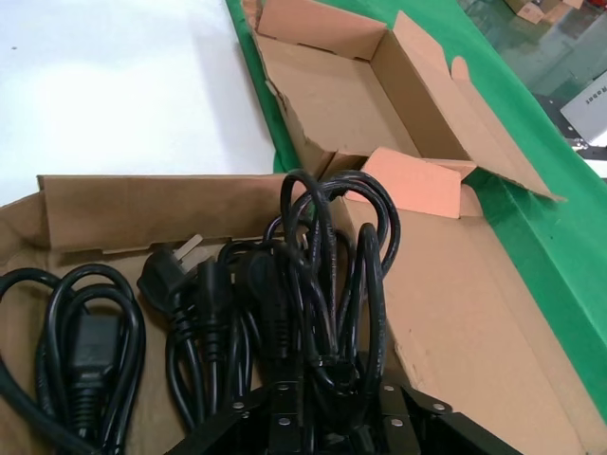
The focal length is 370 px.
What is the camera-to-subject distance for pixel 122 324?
8.34 inches

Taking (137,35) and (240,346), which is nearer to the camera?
(240,346)

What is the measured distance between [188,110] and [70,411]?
0.26m

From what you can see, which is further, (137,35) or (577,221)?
(577,221)

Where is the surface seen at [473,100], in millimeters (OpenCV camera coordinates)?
(273, -211, 599)

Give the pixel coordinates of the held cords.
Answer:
(322, 257)

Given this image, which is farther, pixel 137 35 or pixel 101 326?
pixel 137 35

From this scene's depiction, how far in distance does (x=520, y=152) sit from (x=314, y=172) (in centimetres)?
41.0

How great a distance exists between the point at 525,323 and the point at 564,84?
3995mm

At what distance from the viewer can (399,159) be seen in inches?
12.89

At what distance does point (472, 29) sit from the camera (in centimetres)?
78.5

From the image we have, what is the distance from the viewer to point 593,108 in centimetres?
201.1

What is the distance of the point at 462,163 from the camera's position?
38.1 cm

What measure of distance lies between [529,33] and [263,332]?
484.8 cm

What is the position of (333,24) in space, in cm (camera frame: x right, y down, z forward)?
(3.5, -26.0, 46.6)

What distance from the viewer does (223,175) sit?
25.1 cm

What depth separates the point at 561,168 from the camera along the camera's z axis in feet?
1.93

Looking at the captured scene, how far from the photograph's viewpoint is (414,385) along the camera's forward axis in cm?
23.8
